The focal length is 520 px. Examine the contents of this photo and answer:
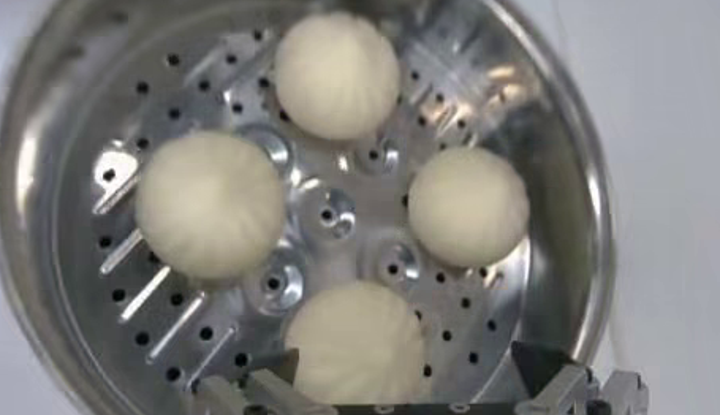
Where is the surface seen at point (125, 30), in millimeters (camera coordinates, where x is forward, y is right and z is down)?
(285, -123, -92)

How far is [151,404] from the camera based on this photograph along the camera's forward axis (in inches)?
9.96

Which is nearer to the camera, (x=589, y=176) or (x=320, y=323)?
(x=320, y=323)

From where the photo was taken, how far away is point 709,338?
17.95 inches

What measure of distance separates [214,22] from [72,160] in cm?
11.5

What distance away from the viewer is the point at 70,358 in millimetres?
203

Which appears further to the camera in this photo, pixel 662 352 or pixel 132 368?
pixel 662 352

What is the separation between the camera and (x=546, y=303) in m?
0.310

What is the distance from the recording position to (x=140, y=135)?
296 millimetres

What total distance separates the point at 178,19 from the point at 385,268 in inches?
7.33

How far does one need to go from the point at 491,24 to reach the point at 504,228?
125mm

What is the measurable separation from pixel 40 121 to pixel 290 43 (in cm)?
13.1

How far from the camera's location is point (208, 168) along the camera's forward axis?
0.251 m

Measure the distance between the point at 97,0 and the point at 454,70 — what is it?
20.5 cm

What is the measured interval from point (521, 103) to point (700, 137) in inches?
11.89

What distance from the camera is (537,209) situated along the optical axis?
1.073 ft

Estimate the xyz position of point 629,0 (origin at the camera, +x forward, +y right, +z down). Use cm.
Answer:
(55.3, 28.8, -22.1)

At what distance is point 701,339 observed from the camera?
0.457 metres

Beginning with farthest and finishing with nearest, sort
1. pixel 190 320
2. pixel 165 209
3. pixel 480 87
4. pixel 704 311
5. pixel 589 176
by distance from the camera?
pixel 704 311 > pixel 480 87 > pixel 589 176 > pixel 190 320 > pixel 165 209

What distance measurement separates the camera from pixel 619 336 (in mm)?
516

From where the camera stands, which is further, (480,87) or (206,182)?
(480,87)

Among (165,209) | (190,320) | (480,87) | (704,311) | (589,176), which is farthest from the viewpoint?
(704,311)

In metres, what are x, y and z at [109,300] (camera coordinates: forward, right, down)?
(0.264, -0.125, 0.047)
